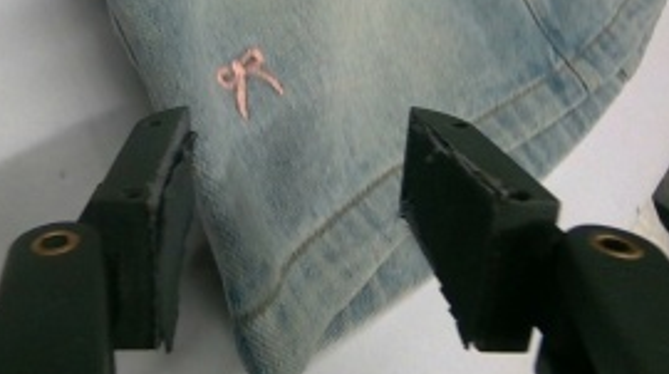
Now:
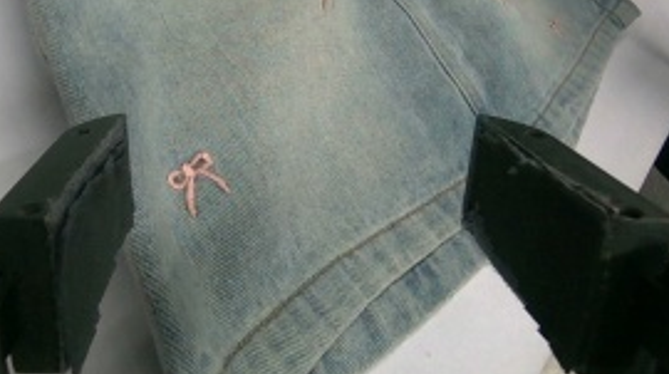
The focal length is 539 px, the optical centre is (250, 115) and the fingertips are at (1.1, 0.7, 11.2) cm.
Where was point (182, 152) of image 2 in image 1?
[231, 48]
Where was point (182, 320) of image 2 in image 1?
[241, 225]
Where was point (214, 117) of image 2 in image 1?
[265, 11]
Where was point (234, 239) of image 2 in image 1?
[288, 143]
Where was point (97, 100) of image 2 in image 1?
out of view
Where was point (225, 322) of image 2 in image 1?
[278, 231]
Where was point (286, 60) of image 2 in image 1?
out of view
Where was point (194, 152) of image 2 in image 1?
[244, 48]
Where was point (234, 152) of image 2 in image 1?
[287, 49]
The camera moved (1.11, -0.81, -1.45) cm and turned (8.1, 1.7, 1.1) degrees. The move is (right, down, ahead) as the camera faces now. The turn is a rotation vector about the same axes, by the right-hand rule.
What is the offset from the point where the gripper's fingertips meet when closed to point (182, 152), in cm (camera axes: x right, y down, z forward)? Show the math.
Match in image 1: (231, 48)
Lens distortion: small
With the camera's turn undone = (231, 48) rotated by (-8.1, -1.7, -1.1) degrees = (215, 125)
Disparity in x = 215 - 182 = 33 px
Pixels from centre = 215 - 250 = -35 px
Depth = (focal length * move right - pixels from centre * move ahead) / disparity = (539 * 1.11 - (-35) * (-1.45)) / 33 = (598.29 - 50.75) / 33 = 547.54 / 33 = 16.6 cm
Right of the camera = (x - centre x) * depth / focal length = (182 - 250) * 16.6 / 539 = -2.1 cm
Down from the camera = (y - centre y) * depth / focal length = (152 - 115) * 16.6 / 539 = 1.1 cm
Offset = (right, down, depth) - fingertips = (-2.1, 1.1, 16.6) - (1.1, 0.7, 11.2) = (-3.2, 0.4, 5.4) cm
Between the fingers? no
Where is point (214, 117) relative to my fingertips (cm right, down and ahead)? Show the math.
Match in image 1: (265, 11)
Lens distortion: small
With the camera's turn undone = (265, 11) rotated by (-8.1, -1.7, -1.1) degrees = (248, 88)
Disparity in x = 248 - 214 = 34 px
Pixels from centre = 248 - 250 = -2 px
Depth = (focal length * move right - pixels from centre * move ahead) / disparity = (539 * 1.11 - (-2) * (-1.45)) / 34 = (598.29 - 2.9) / 34 = 595.39 / 34 = 17.5 cm
Right of the camera = (x - centre x) * depth / focal length = (214 - 250) * 17.5 / 539 = -1.2 cm
Down from the camera = (y - centre y) * depth / focal length = (117 - 115) * 17.5 / 539 = 0.1 cm
Offset = (right, down, depth) - fingertips = (-1.2, 0.1, 17.5) - (1.1, 0.7, 11.2) = (-2.3, -0.6, 6.3) cm
Between the fingers? no
